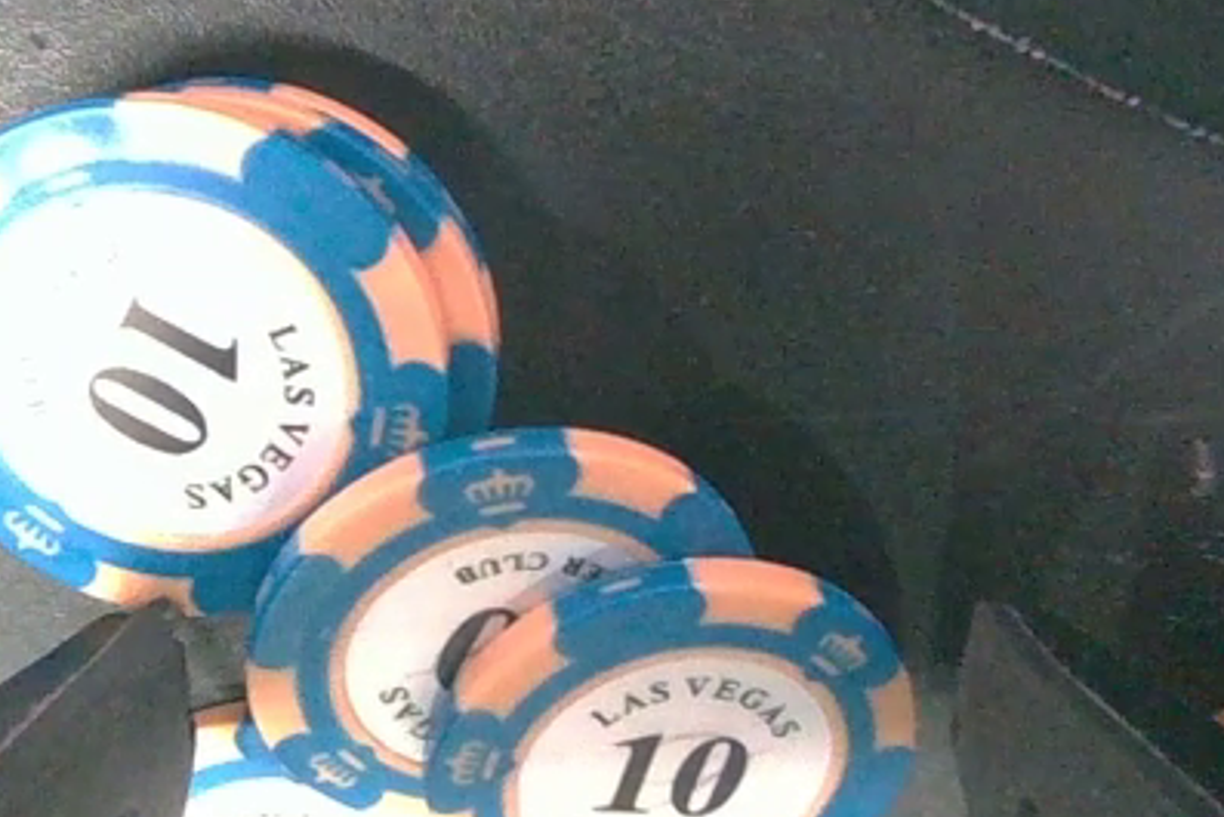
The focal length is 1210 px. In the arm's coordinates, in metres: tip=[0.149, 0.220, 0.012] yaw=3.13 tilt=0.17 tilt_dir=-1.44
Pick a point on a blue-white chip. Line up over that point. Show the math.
Blue-white chip: at (164, 331)
Where the gripper would land: (574, 670)
Offset right in the image: about -0.027 m
Offset up in the image: about 0.031 m
Image right, in the arm's axes = (cos(yaw), sin(yaw)) = (cos(3.13), sin(3.13)) = (-1.000, 0.012)
Image up, in the arm's axes = (-sin(yaw), cos(yaw)) = (-0.012, -1.000)
Move = offset right * image right + offset up * image up = -0.027 * (-1.000, 0.012) + 0.031 * (-0.012, -1.000) = (0.027, -0.031) m
Target = tip + move = (0.149, 0.220) + (0.027, -0.031) = (0.176, 0.189) m
Length of the move = sqrt(0.027^2 + (-0.031)^2) = 0.041 m
Lined up to begin with (within 0.02 m)? 0.041 >= 0.02, so no
